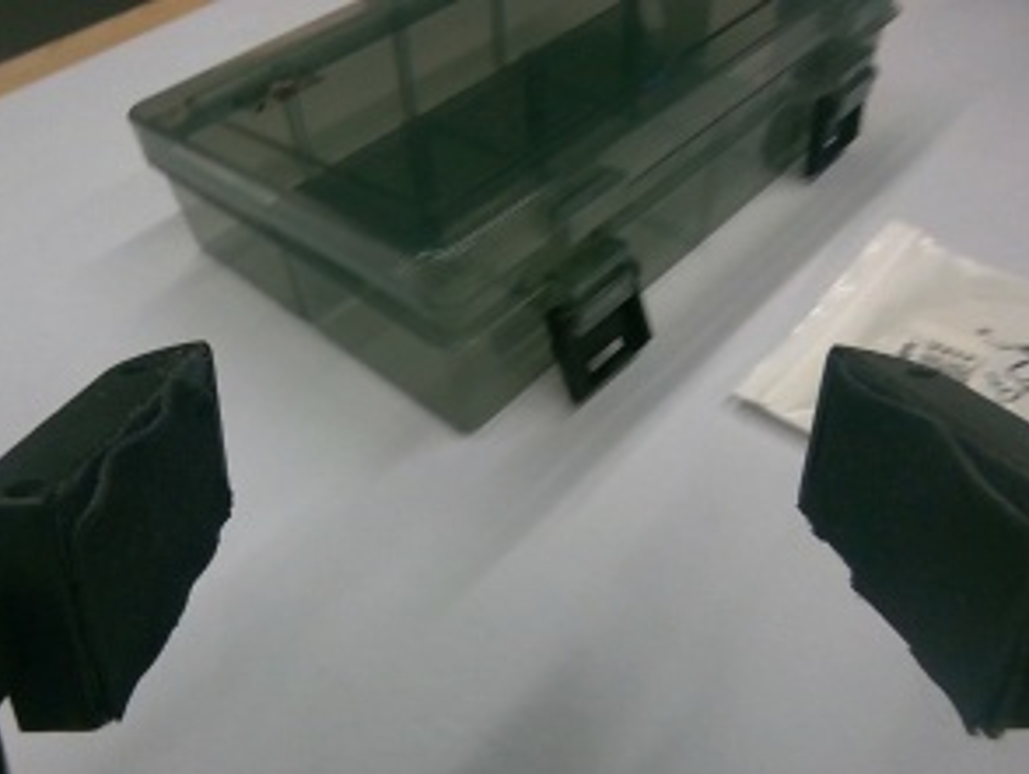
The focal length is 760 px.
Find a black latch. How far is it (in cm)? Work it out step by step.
Location: (596, 316)
Edges: (583, 245), (608, 376)
Apparent size = sqrt((608 - 583)^2 + (376 - 245)^2) = 133 px
Actual size: about 3.3 cm
Depth = focal length * actual size / apparent size = 760 * 3.3 / 133 = 18.9 cm
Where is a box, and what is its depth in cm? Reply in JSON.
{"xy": [453, 166], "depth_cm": 24.6}
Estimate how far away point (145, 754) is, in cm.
14.0
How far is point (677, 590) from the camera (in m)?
0.152
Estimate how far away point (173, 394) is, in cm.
8.7
